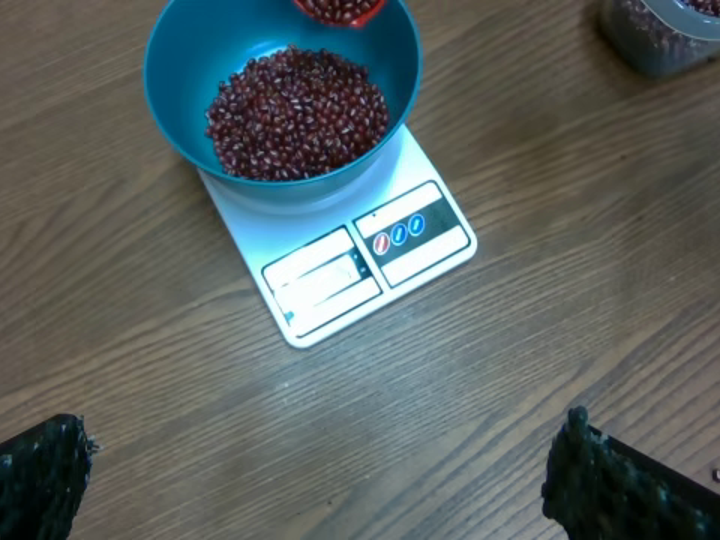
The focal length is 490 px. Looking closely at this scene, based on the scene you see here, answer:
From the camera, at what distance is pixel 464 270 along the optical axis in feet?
1.194

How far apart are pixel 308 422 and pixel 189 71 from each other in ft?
0.827

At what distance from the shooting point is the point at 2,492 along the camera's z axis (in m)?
0.067

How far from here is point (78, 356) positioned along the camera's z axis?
13.25 inches

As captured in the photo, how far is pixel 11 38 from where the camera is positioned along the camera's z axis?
41.4 cm

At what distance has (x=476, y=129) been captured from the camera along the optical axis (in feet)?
1.306

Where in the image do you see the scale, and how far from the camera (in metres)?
(354, 270), 0.343 metres

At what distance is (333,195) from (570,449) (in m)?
0.260

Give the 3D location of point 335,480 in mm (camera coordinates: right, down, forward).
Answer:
(-17, 139, 321)

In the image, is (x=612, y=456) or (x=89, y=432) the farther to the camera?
(x=89, y=432)

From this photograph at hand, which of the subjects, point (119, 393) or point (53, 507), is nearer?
point (53, 507)

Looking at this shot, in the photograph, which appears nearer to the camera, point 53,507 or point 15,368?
point 53,507

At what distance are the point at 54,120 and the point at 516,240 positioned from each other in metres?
0.388

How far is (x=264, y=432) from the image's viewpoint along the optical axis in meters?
0.327

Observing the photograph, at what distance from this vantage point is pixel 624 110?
407mm

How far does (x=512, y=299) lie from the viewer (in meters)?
0.359

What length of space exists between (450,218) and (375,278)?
0.230 ft

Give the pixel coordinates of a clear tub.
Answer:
[684, 35]

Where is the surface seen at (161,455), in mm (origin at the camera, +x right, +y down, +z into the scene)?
(-135, 126, 320)
